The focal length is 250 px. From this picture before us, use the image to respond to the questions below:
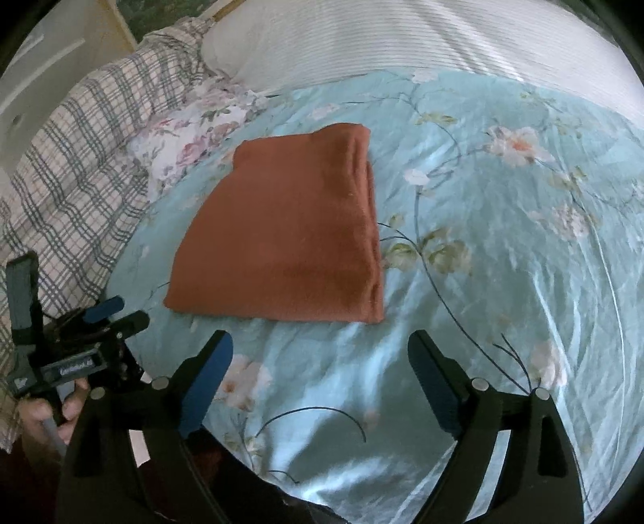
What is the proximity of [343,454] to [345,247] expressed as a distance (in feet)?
0.493

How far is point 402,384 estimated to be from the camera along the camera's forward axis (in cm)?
14.6

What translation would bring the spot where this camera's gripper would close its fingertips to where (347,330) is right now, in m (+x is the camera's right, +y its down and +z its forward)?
(0.021, 0.012, 0.054)

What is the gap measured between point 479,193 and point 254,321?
260 millimetres

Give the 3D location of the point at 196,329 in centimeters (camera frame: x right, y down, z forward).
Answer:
(-12.8, 6.6, 23.1)

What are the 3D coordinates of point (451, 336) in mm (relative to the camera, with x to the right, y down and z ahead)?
(91, 48, 147)

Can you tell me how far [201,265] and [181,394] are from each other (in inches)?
7.78

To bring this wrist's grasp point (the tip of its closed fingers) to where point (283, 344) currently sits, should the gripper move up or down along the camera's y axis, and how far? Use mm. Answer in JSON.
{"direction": "down", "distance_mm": 26}

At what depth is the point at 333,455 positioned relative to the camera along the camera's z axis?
13.0cm

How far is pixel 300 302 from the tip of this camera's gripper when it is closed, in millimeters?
56

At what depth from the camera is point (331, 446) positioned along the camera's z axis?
0.135 m

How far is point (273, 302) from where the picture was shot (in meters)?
0.191

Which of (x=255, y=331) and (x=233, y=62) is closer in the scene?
(x=255, y=331)

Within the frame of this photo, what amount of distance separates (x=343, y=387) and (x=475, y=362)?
0.090 m

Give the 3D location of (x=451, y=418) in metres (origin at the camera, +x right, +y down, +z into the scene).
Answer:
(0.045, 0.052, 0.064)

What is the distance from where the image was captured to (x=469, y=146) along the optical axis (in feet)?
0.874

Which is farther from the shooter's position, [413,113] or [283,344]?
[413,113]

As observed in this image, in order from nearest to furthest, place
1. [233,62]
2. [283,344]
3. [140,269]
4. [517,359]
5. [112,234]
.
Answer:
[517,359], [283,344], [140,269], [112,234], [233,62]

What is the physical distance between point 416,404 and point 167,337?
0.866ft

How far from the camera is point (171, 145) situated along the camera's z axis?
0.515 metres

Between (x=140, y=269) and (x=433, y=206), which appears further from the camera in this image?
(x=140, y=269)

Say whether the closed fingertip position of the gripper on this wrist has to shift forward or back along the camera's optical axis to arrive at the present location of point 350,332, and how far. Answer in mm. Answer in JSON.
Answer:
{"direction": "forward", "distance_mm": 53}

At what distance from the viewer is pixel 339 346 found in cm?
17.7

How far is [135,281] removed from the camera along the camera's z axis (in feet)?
1.145

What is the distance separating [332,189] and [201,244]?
15.7 cm

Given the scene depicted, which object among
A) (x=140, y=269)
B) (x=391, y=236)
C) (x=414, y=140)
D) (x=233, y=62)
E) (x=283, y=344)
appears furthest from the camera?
(x=233, y=62)

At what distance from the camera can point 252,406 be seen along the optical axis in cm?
16.8
